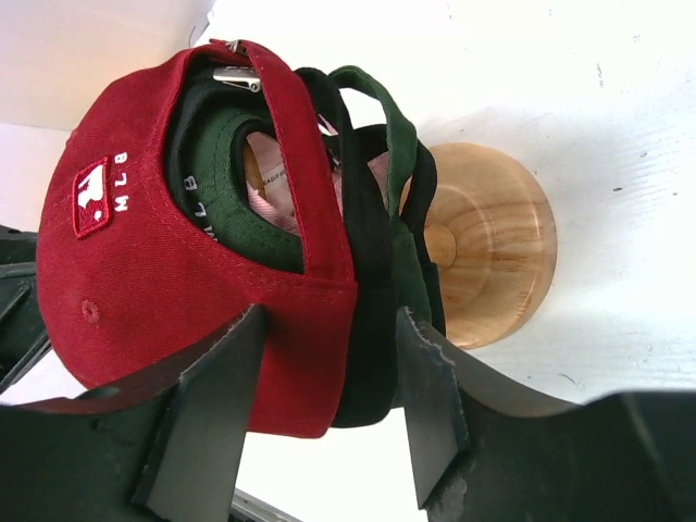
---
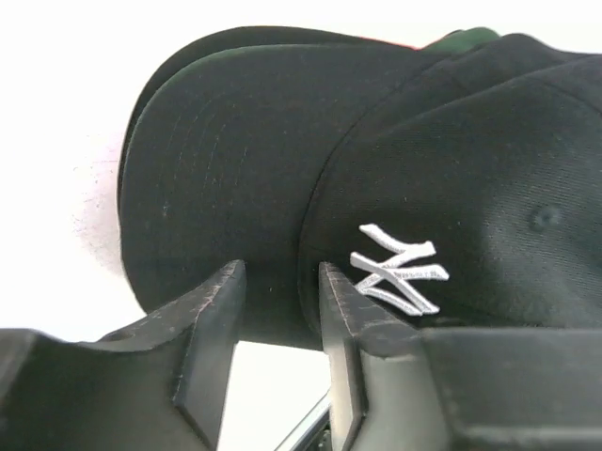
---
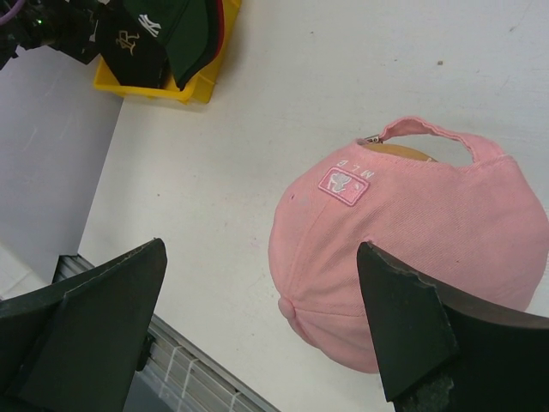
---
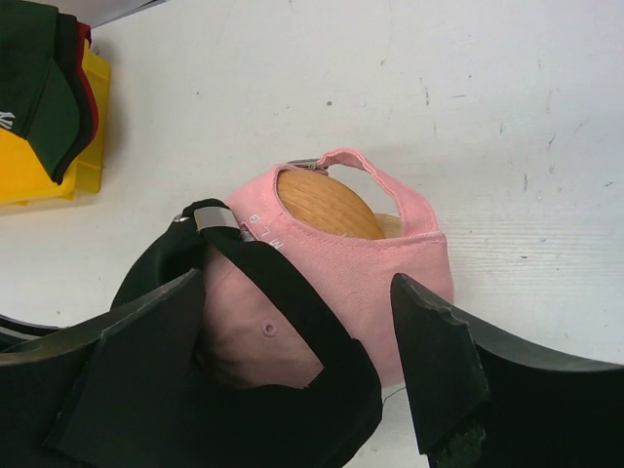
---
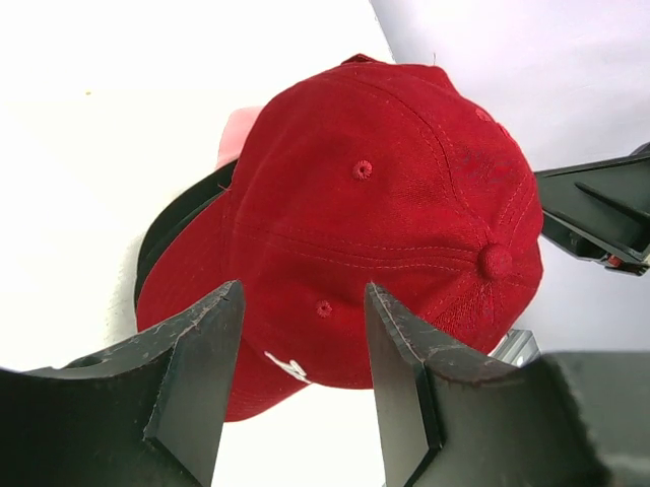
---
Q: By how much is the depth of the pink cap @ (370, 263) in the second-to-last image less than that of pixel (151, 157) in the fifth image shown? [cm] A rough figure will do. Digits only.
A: 16
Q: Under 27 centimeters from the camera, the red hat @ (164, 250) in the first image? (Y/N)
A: Y
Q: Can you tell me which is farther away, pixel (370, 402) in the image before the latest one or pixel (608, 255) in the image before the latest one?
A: pixel (608, 255) in the image before the latest one
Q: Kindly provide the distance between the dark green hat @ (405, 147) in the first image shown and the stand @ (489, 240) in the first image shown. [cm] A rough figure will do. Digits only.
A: 15
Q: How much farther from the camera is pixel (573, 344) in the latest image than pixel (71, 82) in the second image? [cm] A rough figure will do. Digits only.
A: 42
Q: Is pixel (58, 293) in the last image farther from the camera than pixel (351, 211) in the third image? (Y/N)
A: Y
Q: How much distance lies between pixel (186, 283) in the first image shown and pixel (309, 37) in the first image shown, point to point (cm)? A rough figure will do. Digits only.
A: 40
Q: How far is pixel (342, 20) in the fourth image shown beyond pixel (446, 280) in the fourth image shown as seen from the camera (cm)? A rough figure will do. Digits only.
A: 26
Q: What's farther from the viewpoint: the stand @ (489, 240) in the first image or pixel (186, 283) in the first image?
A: stand @ (489, 240) in the first image
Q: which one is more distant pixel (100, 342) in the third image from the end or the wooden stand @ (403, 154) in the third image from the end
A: wooden stand @ (403, 154) in the third image from the end
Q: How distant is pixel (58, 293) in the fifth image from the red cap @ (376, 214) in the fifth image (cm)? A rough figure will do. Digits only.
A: 26
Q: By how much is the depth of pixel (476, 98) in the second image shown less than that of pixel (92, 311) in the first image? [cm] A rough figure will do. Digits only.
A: 3
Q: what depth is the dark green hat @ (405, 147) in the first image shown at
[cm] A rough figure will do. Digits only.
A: 15
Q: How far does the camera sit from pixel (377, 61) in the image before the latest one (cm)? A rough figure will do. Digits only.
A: 43
